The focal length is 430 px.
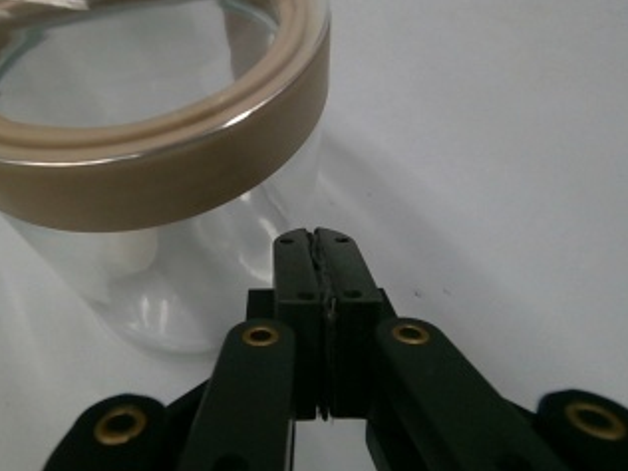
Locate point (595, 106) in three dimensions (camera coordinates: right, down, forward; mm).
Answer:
(125, -58, 205)

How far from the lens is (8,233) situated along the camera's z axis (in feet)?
0.508

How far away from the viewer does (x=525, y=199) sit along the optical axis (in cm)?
17.4

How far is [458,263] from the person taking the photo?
15.8 centimetres

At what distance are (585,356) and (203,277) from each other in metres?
0.124

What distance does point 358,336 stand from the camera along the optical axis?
7.8 cm

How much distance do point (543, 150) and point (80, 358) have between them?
19.4cm

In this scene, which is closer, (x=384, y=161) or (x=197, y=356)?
(x=197, y=356)

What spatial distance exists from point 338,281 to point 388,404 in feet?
0.077

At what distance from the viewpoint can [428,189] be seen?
0.574 ft

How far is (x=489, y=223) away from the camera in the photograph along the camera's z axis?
0.168 m

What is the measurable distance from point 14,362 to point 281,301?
10.8cm

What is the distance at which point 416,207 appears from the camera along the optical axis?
0.170 metres

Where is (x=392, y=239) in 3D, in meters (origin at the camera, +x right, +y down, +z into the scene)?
(0.028, 0.002, 0.162)

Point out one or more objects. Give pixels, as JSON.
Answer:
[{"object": "glass wall", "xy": [142, 243]}]

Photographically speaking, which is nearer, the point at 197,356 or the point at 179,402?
the point at 179,402

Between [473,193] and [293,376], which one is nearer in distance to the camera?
[293,376]

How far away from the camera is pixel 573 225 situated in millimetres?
168
